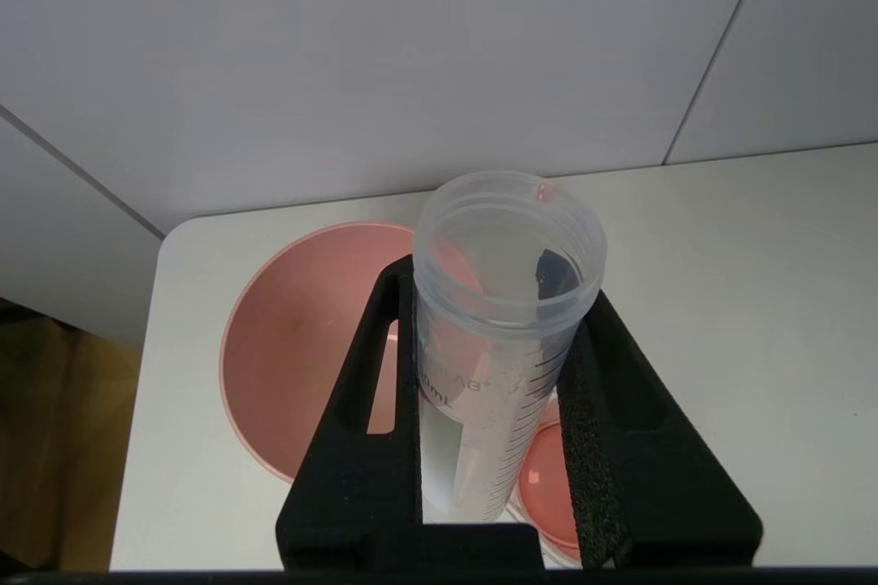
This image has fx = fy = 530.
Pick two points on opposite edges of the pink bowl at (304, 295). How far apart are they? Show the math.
Physical span ≈ 13.2 cm
Opposite edges: (240, 439), (351, 223)
Span in the image = √((351 − 240)² + (439 − 223)²) = 243 px
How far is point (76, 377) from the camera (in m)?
1.229
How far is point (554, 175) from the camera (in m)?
0.391
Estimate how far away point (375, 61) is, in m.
0.277
